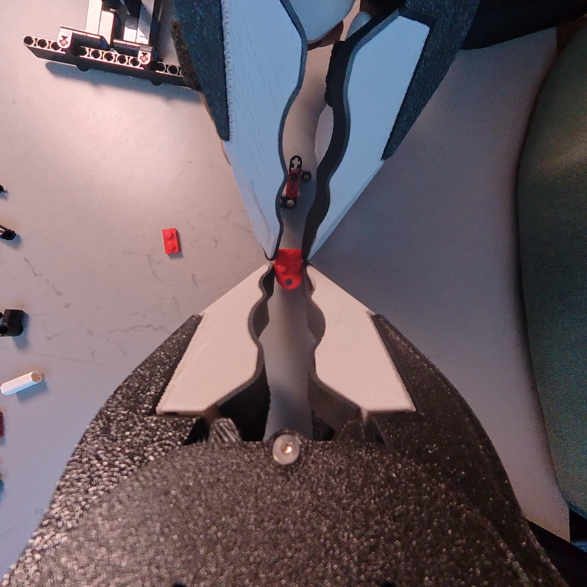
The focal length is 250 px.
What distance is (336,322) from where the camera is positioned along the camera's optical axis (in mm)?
93

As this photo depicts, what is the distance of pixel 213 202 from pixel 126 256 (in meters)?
0.065

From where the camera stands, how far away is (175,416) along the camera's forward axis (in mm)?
62

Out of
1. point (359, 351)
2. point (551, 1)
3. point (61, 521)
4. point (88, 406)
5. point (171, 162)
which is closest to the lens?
point (61, 521)

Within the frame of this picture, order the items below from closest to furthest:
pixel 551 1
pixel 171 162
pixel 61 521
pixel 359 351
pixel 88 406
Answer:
pixel 61 521
pixel 359 351
pixel 88 406
pixel 171 162
pixel 551 1

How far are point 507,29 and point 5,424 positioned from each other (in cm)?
43.2

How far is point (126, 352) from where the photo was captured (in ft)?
0.494

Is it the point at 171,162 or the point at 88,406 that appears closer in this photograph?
the point at 88,406

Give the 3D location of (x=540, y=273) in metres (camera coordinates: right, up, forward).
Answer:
(0.160, 0.013, 0.159)

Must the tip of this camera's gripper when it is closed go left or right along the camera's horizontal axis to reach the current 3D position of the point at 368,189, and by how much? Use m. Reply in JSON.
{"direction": "right", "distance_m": 0.054}

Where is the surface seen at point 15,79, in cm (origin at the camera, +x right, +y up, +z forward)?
(-18.4, 14.2, 16.3)

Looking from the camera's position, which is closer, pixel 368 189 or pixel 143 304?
pixel 143 304

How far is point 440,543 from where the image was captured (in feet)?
0.132

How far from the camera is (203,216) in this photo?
16.4cm

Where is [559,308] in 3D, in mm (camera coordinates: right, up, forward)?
(163, -9, 151)

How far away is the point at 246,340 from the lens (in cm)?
8.5

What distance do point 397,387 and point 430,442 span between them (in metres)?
0.015

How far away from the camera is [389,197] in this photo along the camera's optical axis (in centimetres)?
17.7

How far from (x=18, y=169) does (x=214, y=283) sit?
14.4 cm

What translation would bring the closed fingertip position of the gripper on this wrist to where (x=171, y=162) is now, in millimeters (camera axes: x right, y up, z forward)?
(-82, 74, 14)

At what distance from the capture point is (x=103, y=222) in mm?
158

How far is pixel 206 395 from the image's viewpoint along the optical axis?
67mm

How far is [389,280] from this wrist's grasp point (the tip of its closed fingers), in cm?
6.9

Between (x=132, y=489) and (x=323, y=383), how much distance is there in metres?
0.047

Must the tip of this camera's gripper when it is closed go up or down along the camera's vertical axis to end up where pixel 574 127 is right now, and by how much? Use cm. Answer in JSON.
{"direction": "up", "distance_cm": 9.3}

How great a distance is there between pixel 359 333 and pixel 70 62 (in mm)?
247

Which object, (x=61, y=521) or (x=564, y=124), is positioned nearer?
(x=61, y=521)
